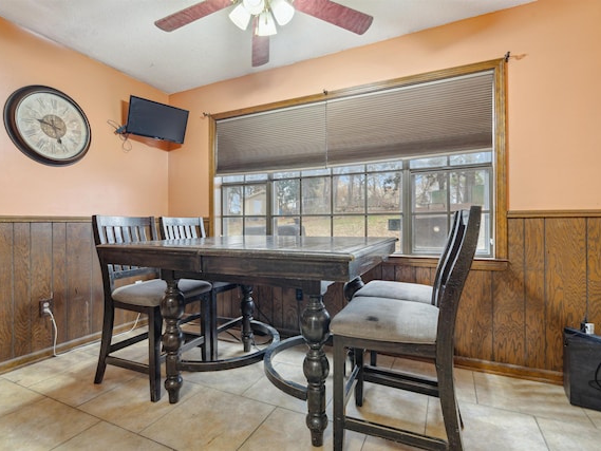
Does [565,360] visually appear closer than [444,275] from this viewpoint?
No

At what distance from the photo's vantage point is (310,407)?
52.9 inches

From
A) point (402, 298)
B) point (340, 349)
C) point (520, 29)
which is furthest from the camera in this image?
point (520, 29)

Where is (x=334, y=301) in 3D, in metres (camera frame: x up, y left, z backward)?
(-0.61, -0.27, -2.49)

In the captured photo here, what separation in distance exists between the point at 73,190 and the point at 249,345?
189 centimetres

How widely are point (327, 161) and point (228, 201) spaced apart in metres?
1.14

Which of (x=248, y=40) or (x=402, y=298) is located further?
(x=248, y=40)

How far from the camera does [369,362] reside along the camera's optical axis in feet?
7.11

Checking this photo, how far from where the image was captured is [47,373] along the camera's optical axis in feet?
6.50

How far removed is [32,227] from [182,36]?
1.78 m

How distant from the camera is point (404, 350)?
122 cm

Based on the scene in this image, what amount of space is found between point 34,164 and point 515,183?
11.0ft

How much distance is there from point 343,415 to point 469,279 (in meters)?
1.38

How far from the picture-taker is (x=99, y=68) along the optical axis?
2613 mm

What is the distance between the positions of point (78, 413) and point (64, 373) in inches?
23.1

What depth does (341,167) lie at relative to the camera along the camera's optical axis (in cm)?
262

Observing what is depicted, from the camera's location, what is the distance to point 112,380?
1.89 meters

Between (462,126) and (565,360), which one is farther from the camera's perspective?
(462,126)

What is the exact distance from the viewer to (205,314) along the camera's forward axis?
2075 mm

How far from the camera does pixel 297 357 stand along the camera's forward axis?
225cm

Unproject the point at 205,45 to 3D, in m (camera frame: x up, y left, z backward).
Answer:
(1.42, 0.75, -2.42)

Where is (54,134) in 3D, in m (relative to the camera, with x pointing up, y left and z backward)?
(0.69, 1.87, -2.29)

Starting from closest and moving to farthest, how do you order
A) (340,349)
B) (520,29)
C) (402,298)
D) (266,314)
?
(340,349)
(402,298)
(520,29)
(266,314)
